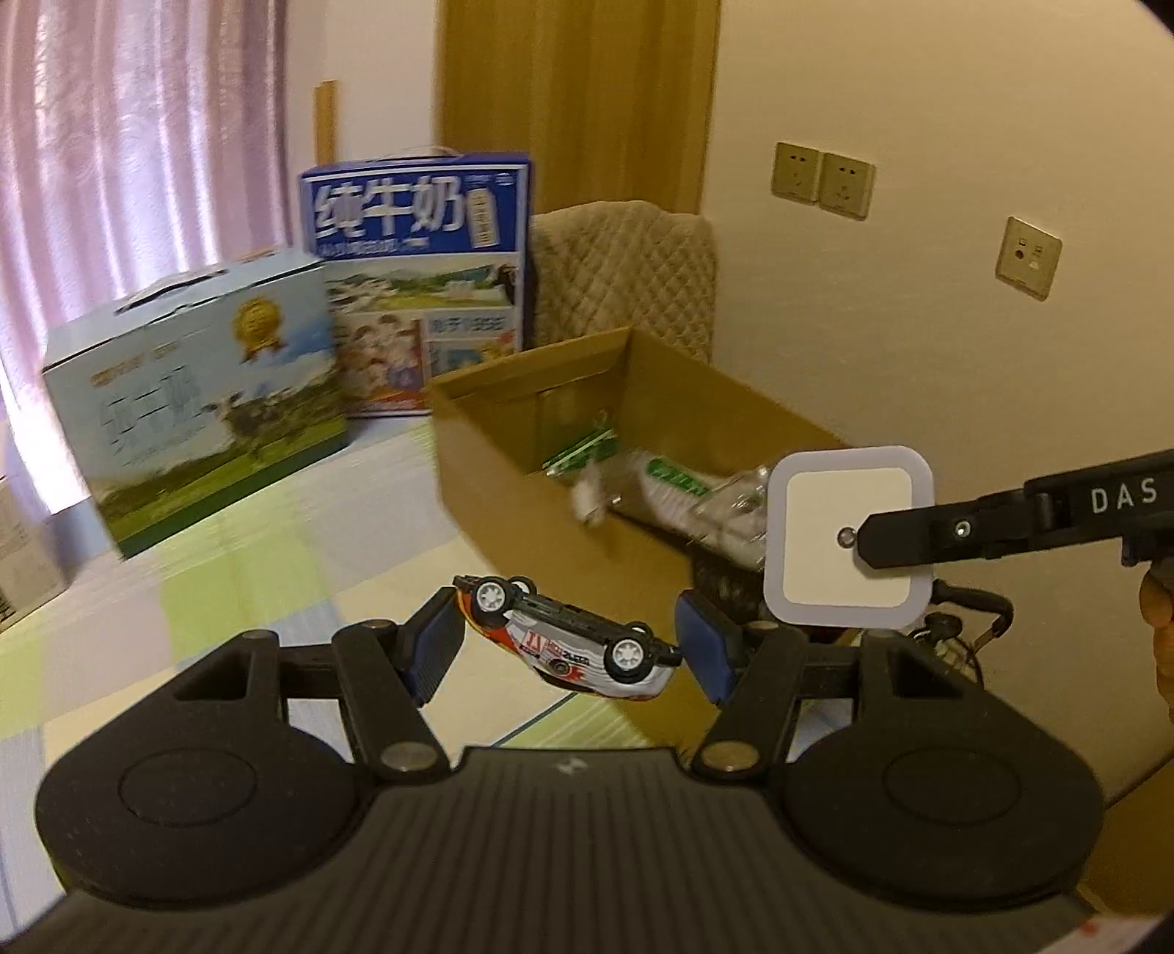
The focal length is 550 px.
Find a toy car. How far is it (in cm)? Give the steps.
Pixel: (572, 647)
Endpoints: (457, 599), (668, 681)
Size in pixels = sqrt((668 - 457)^2 + (681 - 599)^2) = 226 px
Real size: about 5.8 cm
Depth = focal length * real size / size in pixels = 550 * 5.8 / 226 = 14.1 cm
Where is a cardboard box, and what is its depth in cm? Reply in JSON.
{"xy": [503, 415], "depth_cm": 46.6}
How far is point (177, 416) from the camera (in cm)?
37.7
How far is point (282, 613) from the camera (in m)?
0.371
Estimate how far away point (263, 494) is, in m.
0.473
